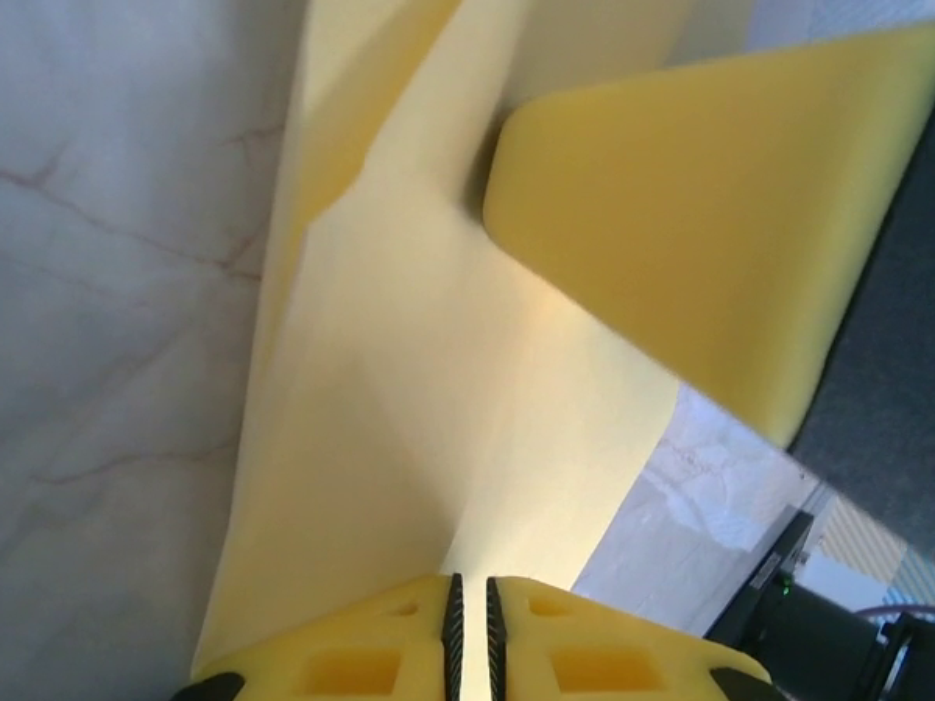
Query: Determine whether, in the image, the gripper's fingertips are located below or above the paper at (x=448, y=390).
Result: below
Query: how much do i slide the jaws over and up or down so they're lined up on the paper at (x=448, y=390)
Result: 3 millimeters to the left, then 36 millimeters up
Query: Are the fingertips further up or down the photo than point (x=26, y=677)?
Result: up
